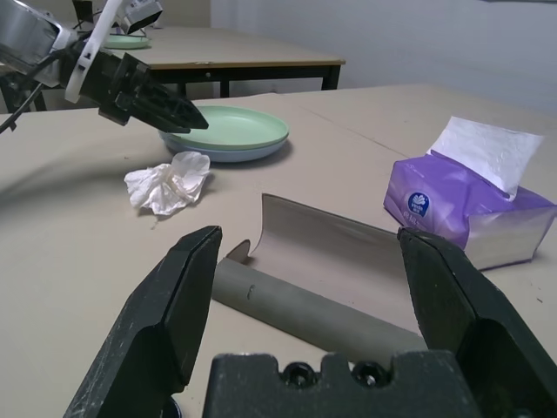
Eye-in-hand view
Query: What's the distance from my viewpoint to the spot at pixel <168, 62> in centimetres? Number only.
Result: 108.7
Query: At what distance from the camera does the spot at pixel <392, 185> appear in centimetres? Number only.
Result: 37.2
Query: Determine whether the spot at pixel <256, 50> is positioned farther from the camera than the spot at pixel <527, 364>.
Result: Yes
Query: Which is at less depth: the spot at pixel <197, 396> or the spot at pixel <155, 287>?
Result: spot at pixel <155, 287>
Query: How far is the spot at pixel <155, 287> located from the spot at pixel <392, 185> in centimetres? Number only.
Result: 32.8
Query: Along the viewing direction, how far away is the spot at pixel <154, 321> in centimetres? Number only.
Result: 7.7
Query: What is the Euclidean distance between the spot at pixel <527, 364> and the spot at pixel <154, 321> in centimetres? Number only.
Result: 7.8
